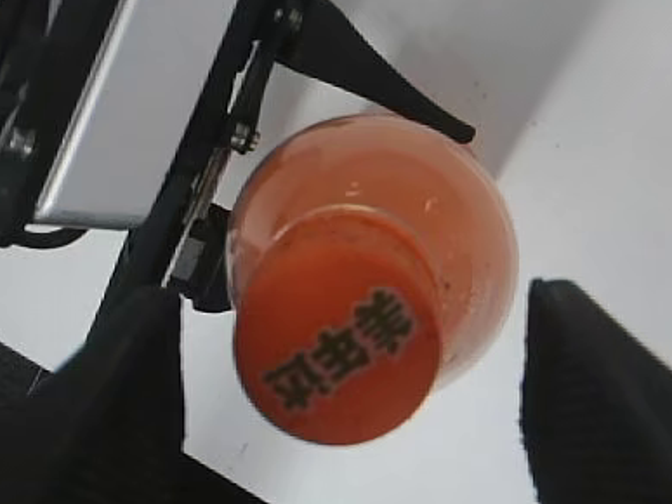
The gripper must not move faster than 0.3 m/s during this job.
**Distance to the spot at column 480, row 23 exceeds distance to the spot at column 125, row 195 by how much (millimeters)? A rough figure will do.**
159 mm

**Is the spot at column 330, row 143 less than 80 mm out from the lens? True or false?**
false

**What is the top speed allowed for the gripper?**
0.3 m/s

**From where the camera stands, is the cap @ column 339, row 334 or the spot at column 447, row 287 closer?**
the cap @ column 339, row 334

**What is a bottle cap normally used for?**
Sealing a bottle

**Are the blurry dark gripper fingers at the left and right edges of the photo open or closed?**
Open

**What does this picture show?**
A bottle with an orange cap printed with Chinese characters is seen from above over a white surface, next to black and silver mechanical parts.

